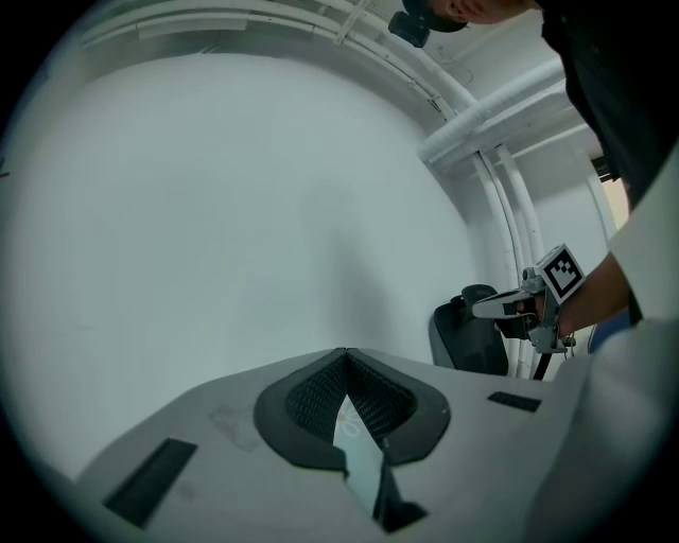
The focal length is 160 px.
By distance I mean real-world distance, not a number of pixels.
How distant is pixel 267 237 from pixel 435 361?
0.863 meters

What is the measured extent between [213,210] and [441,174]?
4.919 ft

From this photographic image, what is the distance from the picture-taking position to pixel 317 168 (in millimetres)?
512

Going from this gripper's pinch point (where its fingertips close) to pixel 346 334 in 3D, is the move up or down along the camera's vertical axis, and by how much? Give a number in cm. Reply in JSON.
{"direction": "down", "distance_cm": 14.1}

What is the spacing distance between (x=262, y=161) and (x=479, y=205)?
1554 mm

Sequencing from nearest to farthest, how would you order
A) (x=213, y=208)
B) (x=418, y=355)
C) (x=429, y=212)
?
(x=213, y=208)
(x=418, y=355)
(x=429, y=212)

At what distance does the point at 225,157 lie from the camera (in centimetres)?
36.5

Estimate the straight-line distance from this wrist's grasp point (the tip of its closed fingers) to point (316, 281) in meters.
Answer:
0.350

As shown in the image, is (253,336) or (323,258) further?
(323,258)

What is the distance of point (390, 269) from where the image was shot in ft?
1.950

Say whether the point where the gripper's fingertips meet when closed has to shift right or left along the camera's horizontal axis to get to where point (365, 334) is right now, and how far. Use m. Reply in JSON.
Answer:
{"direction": "right", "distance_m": 0.074}

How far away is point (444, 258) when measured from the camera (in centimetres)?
81.4

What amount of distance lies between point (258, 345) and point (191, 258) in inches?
10.67

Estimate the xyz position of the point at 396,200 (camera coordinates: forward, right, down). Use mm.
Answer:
(686, 259, -324)

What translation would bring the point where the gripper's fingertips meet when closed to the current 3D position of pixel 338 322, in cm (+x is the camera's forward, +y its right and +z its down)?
(35.2, -1.2, 10.2)

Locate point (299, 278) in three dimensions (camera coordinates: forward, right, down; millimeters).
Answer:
(430, -111, 21)

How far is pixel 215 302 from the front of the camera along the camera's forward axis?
1.056 ft

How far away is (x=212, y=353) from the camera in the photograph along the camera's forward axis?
0.972ft

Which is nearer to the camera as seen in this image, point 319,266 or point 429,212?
point 319,266

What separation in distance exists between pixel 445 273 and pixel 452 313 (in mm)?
248

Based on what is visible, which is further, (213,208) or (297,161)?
(297,161)

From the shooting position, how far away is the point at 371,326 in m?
0.513

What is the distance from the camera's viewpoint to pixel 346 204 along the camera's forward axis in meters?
0.545

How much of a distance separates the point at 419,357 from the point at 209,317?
761mm

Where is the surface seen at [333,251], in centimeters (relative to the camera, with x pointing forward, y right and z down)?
(49.2, -2.1, -5.8)

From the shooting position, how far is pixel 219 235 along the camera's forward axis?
0.345 m

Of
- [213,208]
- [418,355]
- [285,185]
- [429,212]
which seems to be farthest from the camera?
[429,212]
